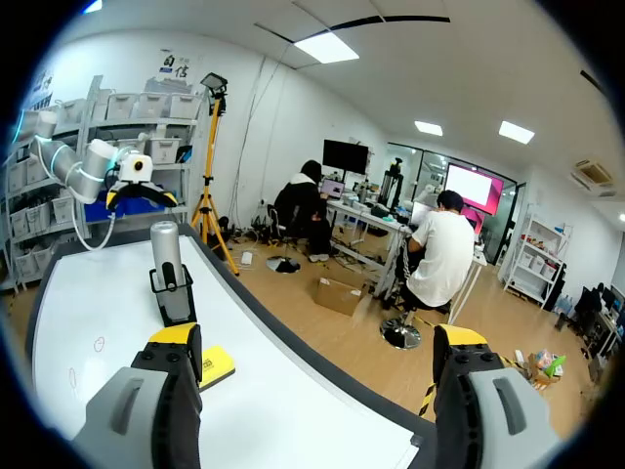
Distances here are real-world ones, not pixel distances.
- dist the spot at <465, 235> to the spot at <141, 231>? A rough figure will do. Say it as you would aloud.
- one hundred sixty-seven centimetres
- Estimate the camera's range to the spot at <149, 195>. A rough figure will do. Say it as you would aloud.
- thirty-three centimetres
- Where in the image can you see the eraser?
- <217, 366>
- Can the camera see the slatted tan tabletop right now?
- no
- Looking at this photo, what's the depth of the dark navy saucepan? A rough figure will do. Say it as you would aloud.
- can't see any dark navy saucepan
